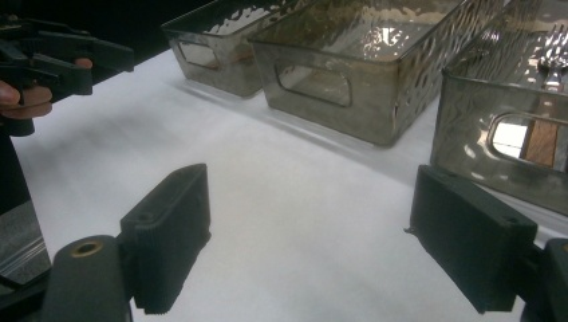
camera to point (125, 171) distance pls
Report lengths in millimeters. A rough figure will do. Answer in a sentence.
The scene depth at point (125, 171) is 292 mm.
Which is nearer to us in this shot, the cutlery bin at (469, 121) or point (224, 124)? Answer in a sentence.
When the cutlery bin at (469, 121) and point (224, 124) are compared by distance to the camera, the closer is the cutlery bin at (469, 121).
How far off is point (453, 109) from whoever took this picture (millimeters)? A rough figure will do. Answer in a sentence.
The distance from the camera to point (453, 109) is 178 mm.
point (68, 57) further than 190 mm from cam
yep
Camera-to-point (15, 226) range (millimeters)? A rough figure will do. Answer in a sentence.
The camera is separated from point (15, 226) by 1265 mm.
